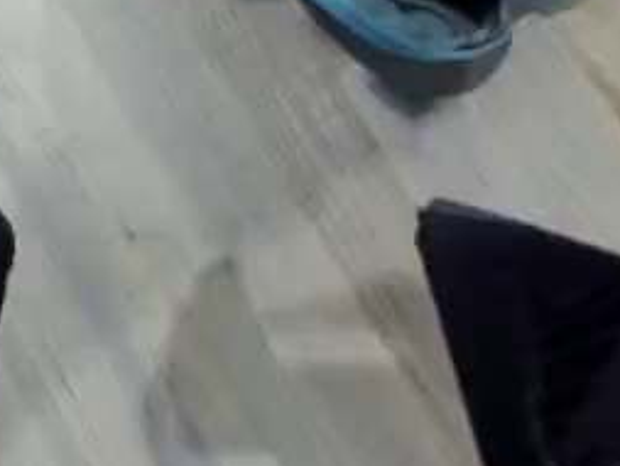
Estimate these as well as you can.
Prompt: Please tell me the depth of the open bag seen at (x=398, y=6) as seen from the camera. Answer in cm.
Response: I'd estimate 34.8 cm.

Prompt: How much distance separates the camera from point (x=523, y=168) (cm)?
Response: Close to 40.4 cm.

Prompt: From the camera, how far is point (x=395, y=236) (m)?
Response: Point (x=395, y=236) sits about 0.408 m away.

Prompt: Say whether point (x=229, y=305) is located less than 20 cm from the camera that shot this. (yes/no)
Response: No.

